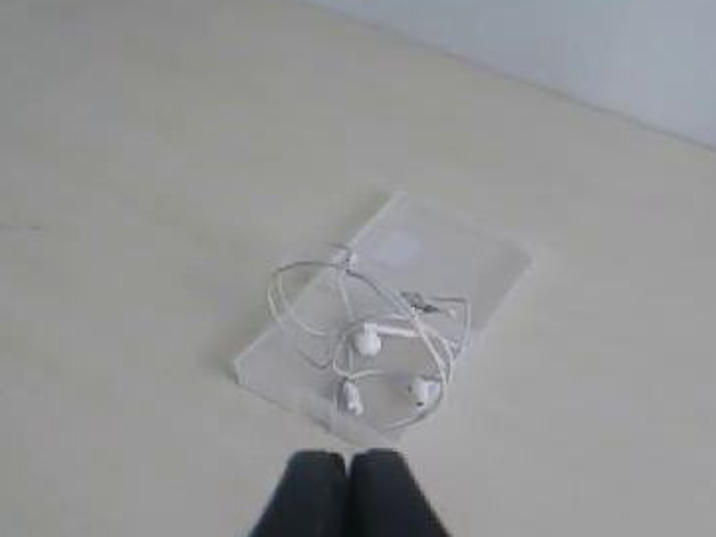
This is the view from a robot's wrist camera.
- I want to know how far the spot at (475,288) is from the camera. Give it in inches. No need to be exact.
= 25
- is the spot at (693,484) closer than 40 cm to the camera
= no
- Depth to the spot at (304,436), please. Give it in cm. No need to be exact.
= 54
